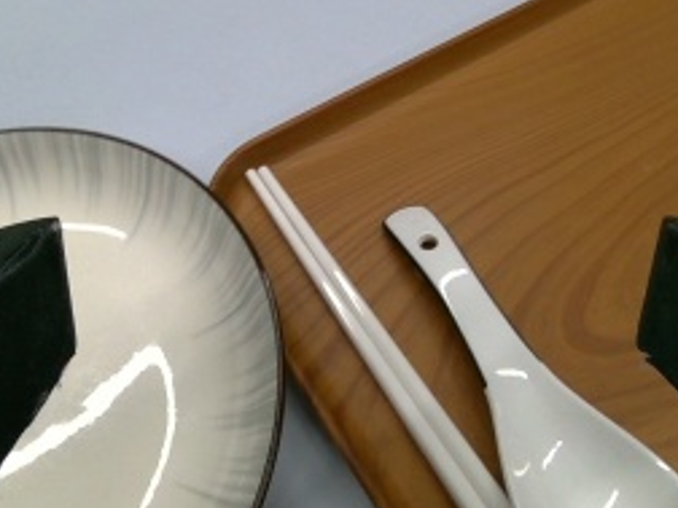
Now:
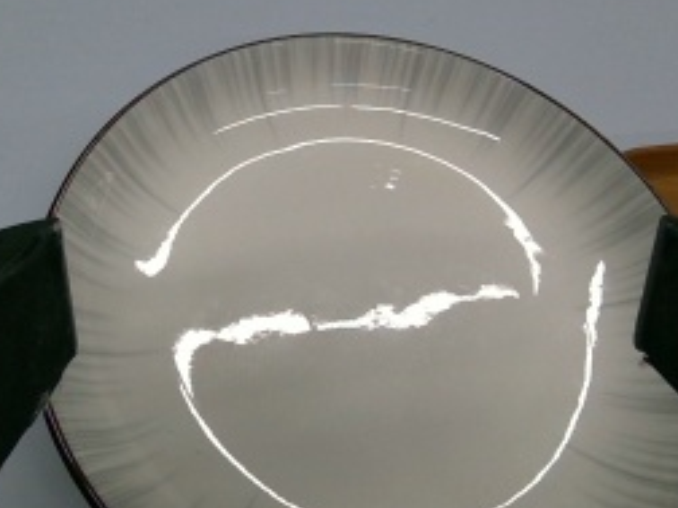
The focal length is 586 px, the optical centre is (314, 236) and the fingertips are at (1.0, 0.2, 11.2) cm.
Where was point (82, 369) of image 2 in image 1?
out of view
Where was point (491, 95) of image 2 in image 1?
[74, 153]
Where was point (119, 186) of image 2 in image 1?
out of view
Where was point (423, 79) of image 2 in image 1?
[10, 160]
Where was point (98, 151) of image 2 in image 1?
out of view
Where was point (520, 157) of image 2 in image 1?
[125, 199]
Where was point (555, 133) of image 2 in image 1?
[138, 170]
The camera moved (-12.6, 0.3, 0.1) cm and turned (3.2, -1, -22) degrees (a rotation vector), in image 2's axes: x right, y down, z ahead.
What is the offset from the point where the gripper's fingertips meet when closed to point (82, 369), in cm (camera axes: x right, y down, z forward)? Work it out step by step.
Match in image 1: out of view, so can't triangulate
Estimated depth ≈ 14.0 cm
Right of the camera = (x − centre x) × depth ÷ focal length = (82 − 314) × 14.0 ÷ 586 = -5.5 cm
Down from the camera = (y − centre y) × depth ÷ focal length = (369 − 236) × 14.0 ÷ 586 = 3.2 cm
From the fingertips = (right, down, depth) − fingertips = (-5.5, 3.2, 14.0) − (1.0, 0.2, 11.2) = (-6.5, 3.0, 2.8) cm
Between the fingers? no
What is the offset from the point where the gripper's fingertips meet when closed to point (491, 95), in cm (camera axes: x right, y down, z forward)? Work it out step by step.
Match in image 1: (74, 153)
Lens distortion: small
Corrected for the turn = (74, 153) rotated by (-3.2, 1, 22) degrees = (129, 105)
Disparity in x = 129 − 491 = -362 px
Pixels from centre = 129 − 314 = -185 px
Depth = (focal length × move right − pixels from centre × move ahead) ÷ disparity = (586 × (-12.6) − (-185) × 0.1) ÷ (-362) = (-7383.6 − (-18.5)) ÷ (-362) = -7365.1 ÷ (-362) = 20.3 cm
Right of the camera = (x − centre x) × depth ÷ focal length = (491 − 314) × 20.3 ÷ 586 = 6.1 cm
Down from the camera = (y − centre y) × depth ÷ focal length = (95 − 236) × 20.3 ÷ 586 = -4.9 cm
From the fingertips = (right, down, depth) − fingertips = (6.1, -4.9, 20.3) − (1.0, 0.2, 11.2) = (5.1, -5.1, 9.1) cm
Between the fingers? no
